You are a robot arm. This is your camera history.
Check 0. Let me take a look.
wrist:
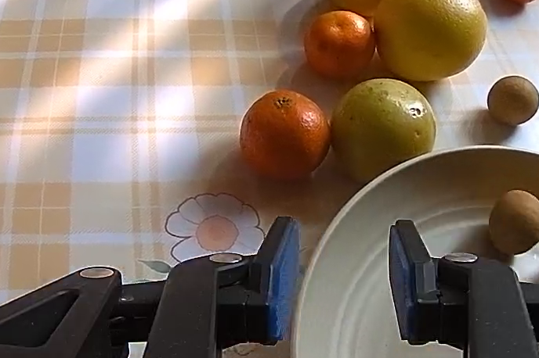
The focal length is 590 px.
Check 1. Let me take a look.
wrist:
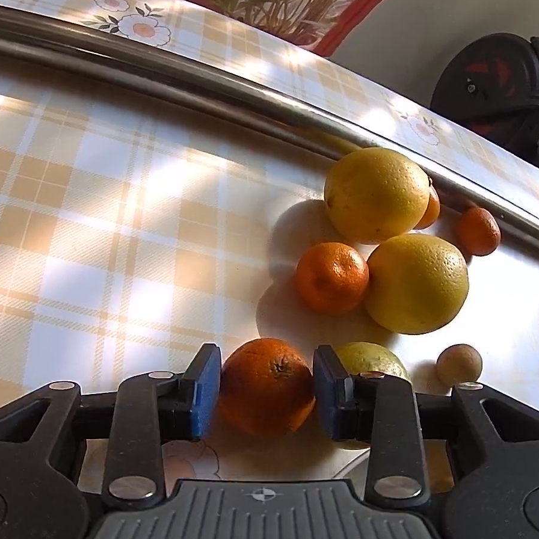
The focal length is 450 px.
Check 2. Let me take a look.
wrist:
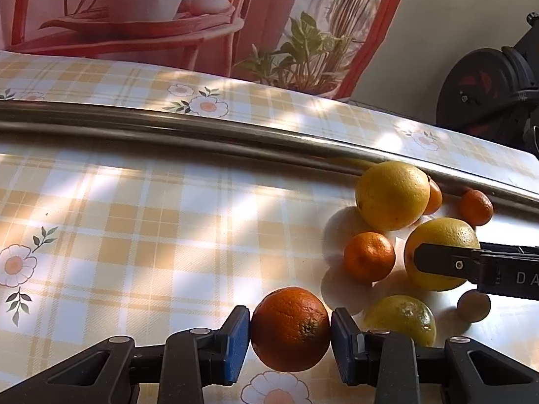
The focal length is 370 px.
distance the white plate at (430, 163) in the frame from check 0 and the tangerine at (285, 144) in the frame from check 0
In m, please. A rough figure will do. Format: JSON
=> {"estimate_m": 0.06}
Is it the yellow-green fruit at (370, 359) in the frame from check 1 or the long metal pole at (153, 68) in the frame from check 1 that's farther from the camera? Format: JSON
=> {"estimate": "long metal pole"}
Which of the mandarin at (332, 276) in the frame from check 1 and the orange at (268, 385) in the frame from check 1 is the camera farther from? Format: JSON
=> {"estimate": "mandarin"}
